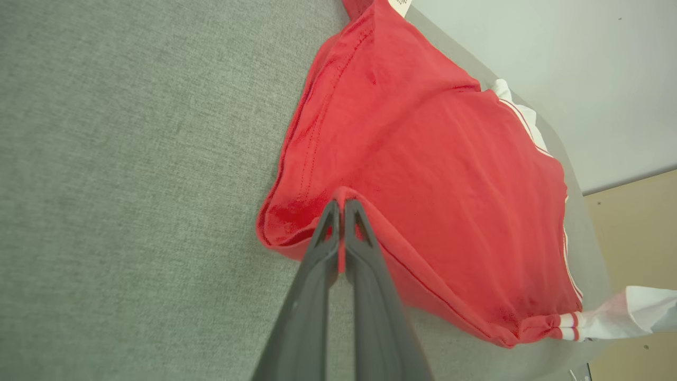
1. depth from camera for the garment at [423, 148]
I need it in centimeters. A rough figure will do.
25 centimeters.
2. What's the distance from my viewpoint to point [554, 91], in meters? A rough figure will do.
0.69 meters.
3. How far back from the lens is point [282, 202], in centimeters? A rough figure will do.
16 centimeters.
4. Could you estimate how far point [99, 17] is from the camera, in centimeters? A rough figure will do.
13 centimeters.
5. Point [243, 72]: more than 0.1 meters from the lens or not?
Yes.
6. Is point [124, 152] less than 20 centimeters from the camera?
Yes.
